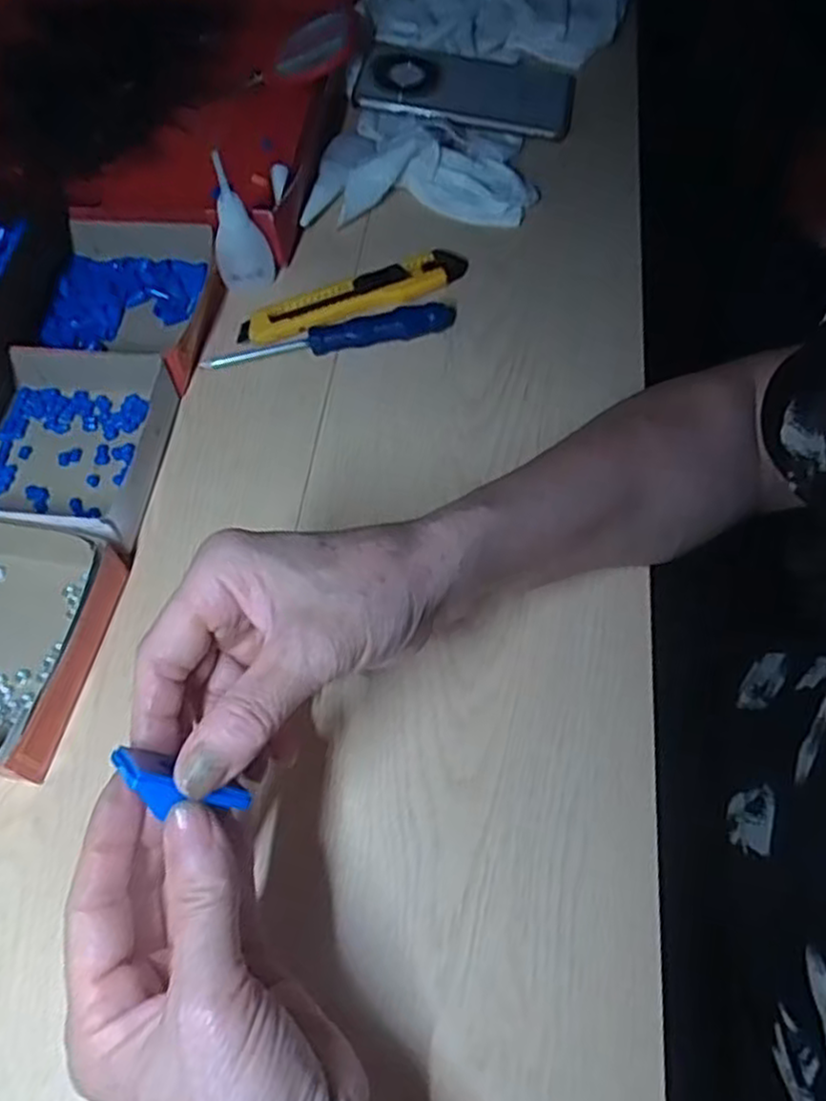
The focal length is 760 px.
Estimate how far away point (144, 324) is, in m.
0.472
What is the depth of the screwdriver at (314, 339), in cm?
47.8
